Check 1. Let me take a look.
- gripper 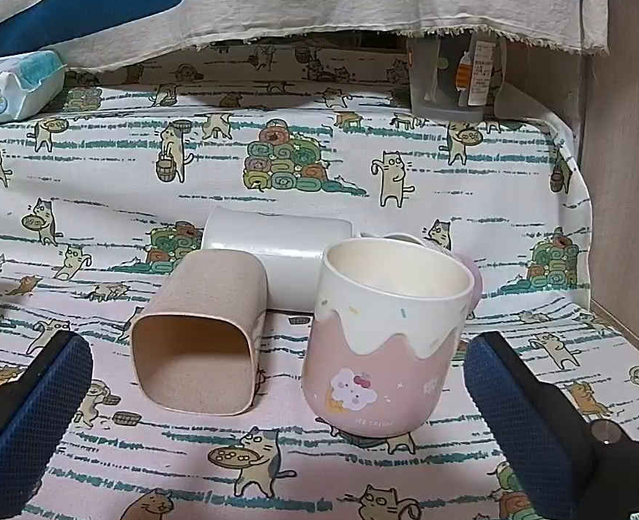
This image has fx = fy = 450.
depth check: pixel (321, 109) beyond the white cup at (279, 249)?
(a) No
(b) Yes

b

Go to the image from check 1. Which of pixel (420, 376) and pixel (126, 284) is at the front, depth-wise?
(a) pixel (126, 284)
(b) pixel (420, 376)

b

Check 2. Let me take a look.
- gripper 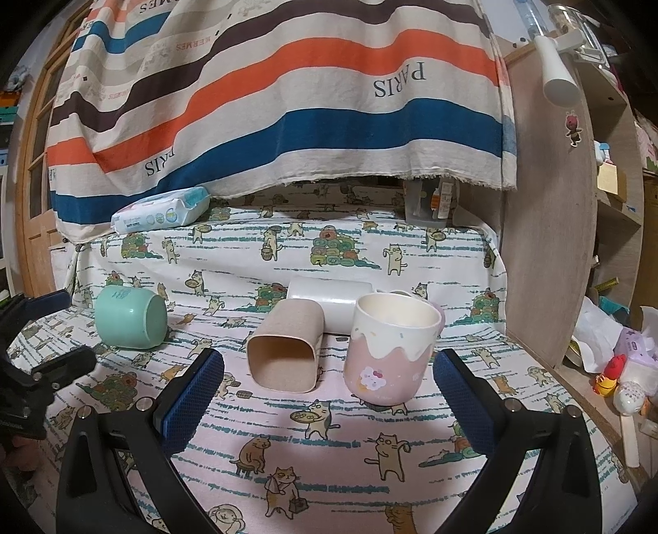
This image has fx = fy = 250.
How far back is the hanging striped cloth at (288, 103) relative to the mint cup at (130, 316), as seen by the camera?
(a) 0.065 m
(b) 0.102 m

a

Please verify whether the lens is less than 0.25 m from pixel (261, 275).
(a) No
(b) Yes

a

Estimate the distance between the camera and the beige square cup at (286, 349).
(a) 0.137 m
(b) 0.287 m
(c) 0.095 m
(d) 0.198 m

b

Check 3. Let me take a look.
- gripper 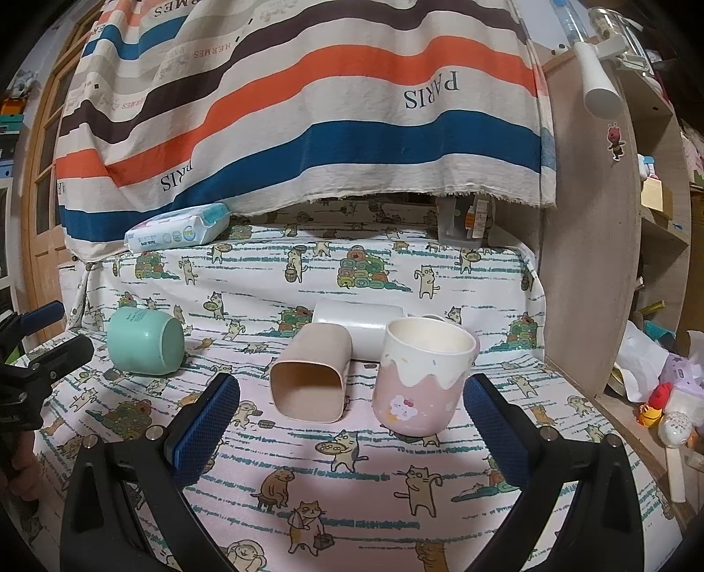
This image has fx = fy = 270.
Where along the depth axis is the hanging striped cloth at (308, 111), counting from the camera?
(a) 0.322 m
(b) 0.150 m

a

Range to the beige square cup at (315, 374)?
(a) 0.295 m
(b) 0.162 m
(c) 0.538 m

a

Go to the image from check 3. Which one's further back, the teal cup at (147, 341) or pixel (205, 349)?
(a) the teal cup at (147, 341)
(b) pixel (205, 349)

b

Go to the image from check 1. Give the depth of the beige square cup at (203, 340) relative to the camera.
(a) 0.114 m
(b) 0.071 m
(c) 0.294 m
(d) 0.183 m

c

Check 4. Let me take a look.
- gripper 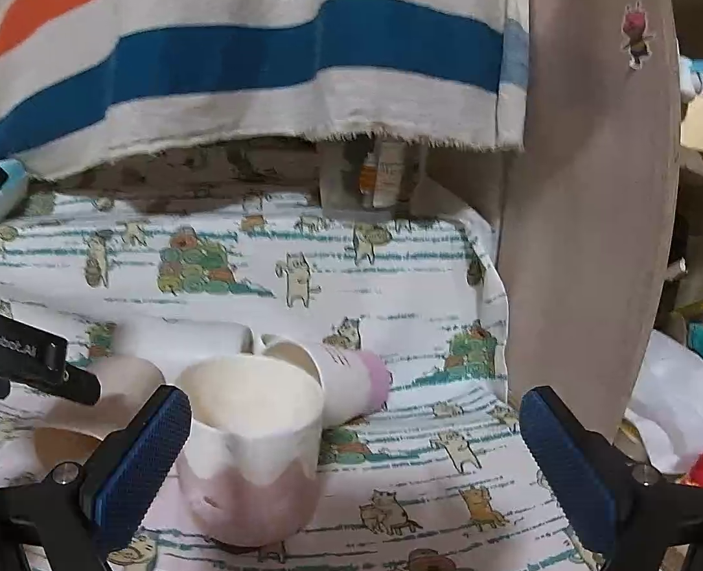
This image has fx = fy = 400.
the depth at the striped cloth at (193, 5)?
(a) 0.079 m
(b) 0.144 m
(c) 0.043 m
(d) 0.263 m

d

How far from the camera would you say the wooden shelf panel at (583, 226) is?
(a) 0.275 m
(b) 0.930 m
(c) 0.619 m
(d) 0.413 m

a

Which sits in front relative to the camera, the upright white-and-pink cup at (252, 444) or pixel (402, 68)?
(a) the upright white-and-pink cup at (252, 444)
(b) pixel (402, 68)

a

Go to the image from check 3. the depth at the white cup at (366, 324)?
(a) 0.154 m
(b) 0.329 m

b

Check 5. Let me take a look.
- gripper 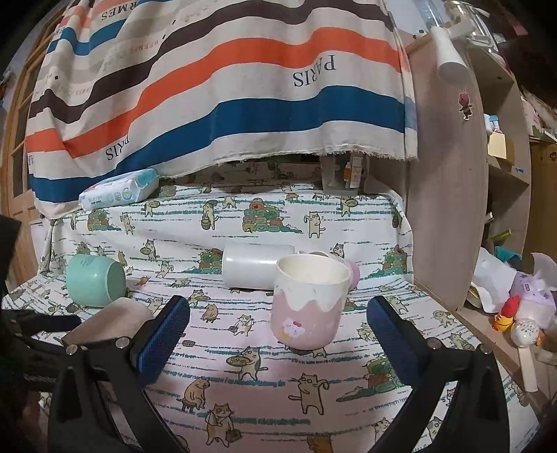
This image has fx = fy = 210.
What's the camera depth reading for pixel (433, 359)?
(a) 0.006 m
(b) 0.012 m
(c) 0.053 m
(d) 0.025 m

c

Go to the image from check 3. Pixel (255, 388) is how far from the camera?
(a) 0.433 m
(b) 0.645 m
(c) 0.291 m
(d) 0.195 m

c

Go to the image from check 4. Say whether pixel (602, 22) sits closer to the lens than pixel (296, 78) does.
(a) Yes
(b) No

a

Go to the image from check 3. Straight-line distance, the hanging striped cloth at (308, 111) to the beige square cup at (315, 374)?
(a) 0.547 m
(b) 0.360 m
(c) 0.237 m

b

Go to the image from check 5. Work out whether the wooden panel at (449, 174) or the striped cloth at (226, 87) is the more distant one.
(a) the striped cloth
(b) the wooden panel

a

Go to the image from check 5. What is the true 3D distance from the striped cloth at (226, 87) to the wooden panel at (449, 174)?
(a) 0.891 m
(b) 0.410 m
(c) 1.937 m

b

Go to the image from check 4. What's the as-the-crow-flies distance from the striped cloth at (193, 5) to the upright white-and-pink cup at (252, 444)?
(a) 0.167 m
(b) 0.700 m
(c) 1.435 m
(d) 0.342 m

d

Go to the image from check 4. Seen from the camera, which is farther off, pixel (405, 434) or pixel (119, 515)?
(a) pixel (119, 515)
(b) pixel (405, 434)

b

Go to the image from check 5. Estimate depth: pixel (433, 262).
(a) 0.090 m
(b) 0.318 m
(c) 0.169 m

b

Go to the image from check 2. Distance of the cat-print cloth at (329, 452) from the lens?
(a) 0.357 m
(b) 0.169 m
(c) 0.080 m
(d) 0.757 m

b

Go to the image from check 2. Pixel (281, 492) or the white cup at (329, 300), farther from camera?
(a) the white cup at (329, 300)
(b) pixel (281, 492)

a

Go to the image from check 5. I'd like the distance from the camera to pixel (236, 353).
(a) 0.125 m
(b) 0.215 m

b

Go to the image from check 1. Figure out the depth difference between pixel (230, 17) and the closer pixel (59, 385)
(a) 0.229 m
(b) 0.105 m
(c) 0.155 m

a

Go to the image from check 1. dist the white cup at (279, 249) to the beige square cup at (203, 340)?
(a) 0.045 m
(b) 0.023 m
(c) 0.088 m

c

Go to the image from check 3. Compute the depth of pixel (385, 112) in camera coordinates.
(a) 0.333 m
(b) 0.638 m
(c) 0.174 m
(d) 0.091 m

a

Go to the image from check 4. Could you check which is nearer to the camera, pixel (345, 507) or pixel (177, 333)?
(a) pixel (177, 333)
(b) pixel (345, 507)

b

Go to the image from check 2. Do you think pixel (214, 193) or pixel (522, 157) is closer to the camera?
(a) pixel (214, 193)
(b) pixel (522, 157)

b

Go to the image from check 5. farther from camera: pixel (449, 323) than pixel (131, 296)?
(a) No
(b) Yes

a

